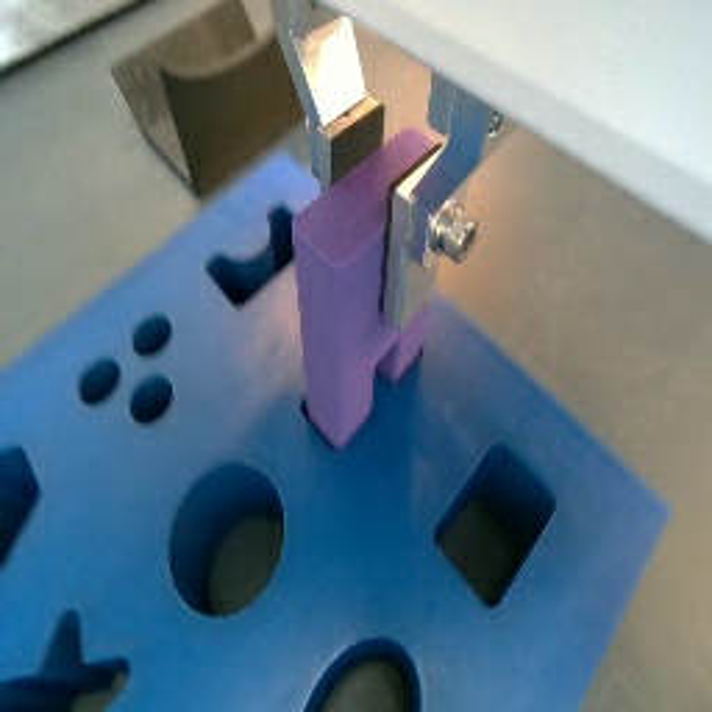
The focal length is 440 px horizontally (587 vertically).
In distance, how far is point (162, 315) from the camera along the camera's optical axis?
208 mm

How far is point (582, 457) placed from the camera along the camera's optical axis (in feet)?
0.57

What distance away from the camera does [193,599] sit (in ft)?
0.59

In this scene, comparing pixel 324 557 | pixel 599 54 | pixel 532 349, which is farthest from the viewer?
pixel 532 349

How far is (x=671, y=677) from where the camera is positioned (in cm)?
18.4

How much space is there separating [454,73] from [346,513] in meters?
0.12

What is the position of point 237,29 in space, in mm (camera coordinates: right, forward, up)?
(-94, 369, 212)

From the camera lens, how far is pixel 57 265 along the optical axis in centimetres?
29.1

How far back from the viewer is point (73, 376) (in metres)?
0.19

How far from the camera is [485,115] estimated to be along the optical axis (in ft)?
0.30

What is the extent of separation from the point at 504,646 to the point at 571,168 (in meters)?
0.28

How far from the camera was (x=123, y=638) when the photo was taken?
148mm

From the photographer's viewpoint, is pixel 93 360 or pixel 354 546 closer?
pixel 354 546

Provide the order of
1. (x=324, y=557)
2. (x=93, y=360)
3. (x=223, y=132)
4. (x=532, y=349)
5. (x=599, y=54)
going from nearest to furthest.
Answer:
(x=599, y=54) → (x=324, y=557) → (x=93, y=360) → (x=532, y=349) → (x=223, y=132)

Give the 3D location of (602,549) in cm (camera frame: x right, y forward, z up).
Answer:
(9.3, 15.8, -5.2)

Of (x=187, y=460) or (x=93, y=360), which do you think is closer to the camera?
(x=187, y=460)

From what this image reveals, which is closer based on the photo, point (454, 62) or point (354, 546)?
point (454, 62)

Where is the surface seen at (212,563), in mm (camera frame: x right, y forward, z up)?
(-63, 202, -71)

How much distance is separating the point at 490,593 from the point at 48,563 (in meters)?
0.18

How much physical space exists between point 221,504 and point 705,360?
10.77 inches

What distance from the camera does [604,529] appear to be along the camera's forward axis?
0.16 metres

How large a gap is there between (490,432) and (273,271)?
132 mm

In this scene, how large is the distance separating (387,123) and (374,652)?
29.4 centimetres
